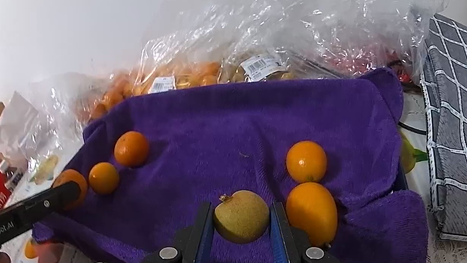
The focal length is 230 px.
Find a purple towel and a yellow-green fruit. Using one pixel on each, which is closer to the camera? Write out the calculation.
Purple towel: at (237, 134), depth ≈ 24.1 cm
Yellow-green fruit: at (241, 216), depth ≈ 10.6 cm
Comparison: 10.6 < 24.1
Answer: yellow-green fruit
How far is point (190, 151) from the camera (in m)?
0.239
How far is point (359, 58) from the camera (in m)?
0.241
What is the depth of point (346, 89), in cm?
21.5
